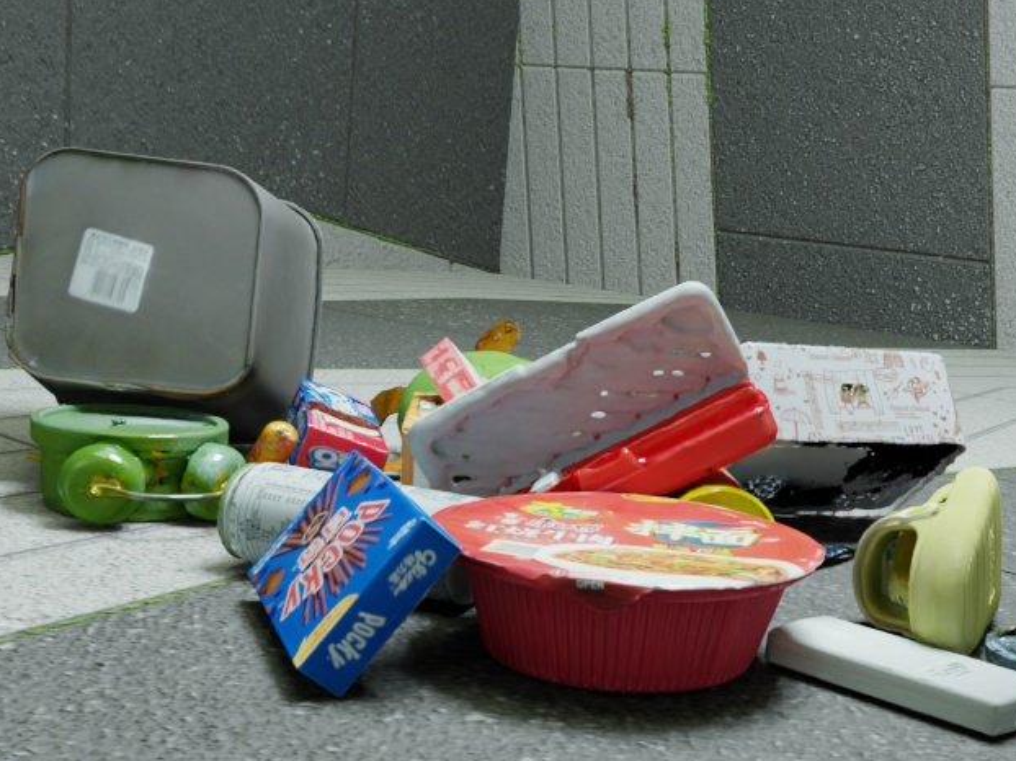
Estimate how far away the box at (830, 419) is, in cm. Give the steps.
Edges: (732, 465), (952, 463)
Actual size ≈ 16.8 cm
Apparent size = sqrt((952 - 732)^2 + (465 - 463)^2) = 220 px
Focal length ≈ 1500 px
Distance = focal length * actual size / apparent size = 1500 * 16.8 / 220 = 114.5 cm
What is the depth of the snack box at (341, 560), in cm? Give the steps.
Edges: (412, 499), (285, 650)
Actual size ≈ 9.3 cm
Apparent size = sqrt((412 - 285)^2 + (650 - 499)^2) = 197 px
Distance = focal length * actual size / apparent size = 1500 * 9.3 / 197 = 70.8 cm
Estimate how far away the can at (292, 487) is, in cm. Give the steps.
Edges: (216, 523), (466, 573)
Actual size ≈ 13.8 cm
Apparent size = sqrt((466 - 216)^2 + (573 - 523)^2) = 255 px
Distance = focal length * actual size / apparent size = 1500 * 13.8 / 255 = 81.2 cm
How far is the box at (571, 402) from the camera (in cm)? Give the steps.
Edges: (421, 482), (735, 332)
Actual size ≈ 19.9 cm
Apparent size = sqrt((735 - 421)^2 + (482 - 332)^2) = 348 px
Distance = focal length * actual size / apparent size = 1500 * 19.9 / 348 = 85.8 cm
